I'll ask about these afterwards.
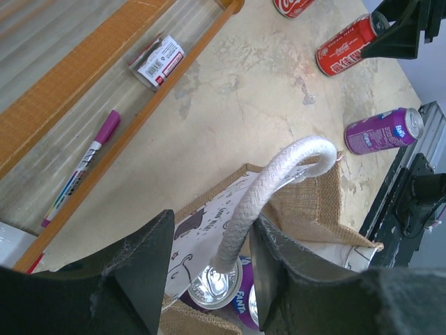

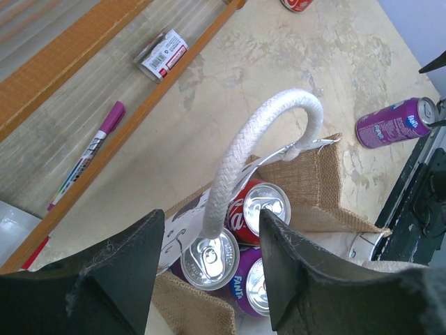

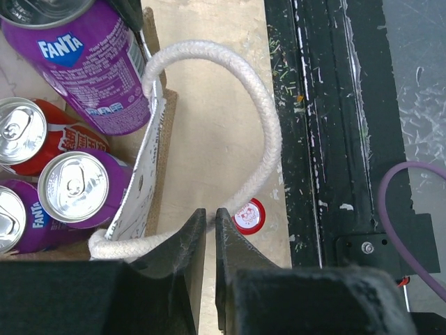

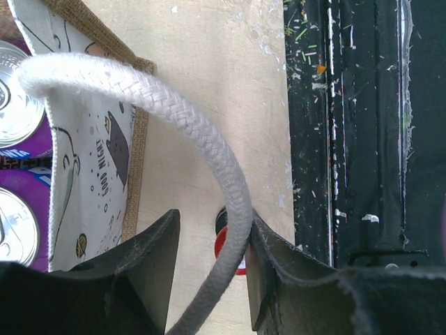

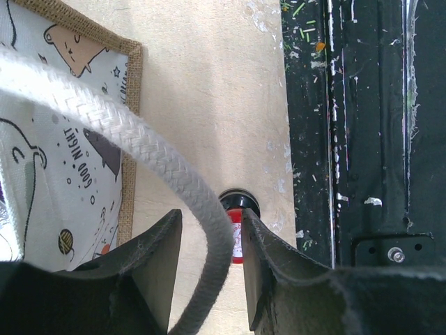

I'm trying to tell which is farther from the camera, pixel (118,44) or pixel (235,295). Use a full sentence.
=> As for pixel (118,44) and pixel (235,295), the farther away is pixel (235,295).
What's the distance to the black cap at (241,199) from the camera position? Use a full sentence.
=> Measured from the camera, the black cap at (241,199) is 23.3 cm away.
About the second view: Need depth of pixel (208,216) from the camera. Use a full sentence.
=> Measured from the camera, pixel (208,216) is 12.9 cm away.
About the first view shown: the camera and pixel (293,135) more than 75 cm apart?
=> No
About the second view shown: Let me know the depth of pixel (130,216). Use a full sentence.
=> In camera coordinates, pixel (130,216) has a depth of 31.6 cm.
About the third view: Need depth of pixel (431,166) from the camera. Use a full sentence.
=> The range from the camera to pixel (431,166) is 32.1 cm.
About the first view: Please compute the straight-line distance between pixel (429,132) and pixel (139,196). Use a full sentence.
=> Going straight from pixel (429,132) to pixel (139,196) covers 74.8 cm.
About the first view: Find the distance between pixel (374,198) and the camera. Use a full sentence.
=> From the lens, pixel (374,198) is about 54.8 cm away.
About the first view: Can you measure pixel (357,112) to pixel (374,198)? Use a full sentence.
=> The real-world distance between pixel (357,112) and pixel (374,198) is approximately 18.0 cm.
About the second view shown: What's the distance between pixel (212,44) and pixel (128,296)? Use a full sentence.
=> Pixel (212,44) and pixel (128,296) are 39.4 cm apart.
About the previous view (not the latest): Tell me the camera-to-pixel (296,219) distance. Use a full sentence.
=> The camera is separated from pixel (296,219) by 27.3 cm.
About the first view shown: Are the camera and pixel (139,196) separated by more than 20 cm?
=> Yes
